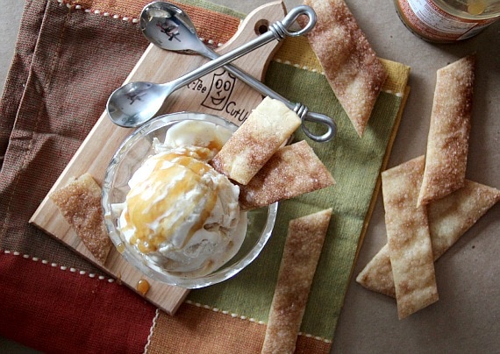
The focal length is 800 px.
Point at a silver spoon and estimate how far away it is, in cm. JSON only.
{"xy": [155, 95], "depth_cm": 50.5}
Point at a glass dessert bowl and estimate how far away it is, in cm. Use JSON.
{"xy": [180, 203], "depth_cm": 44.4}
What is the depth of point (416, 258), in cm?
52.2
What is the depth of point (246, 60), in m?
0.514
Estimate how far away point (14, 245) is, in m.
0.523
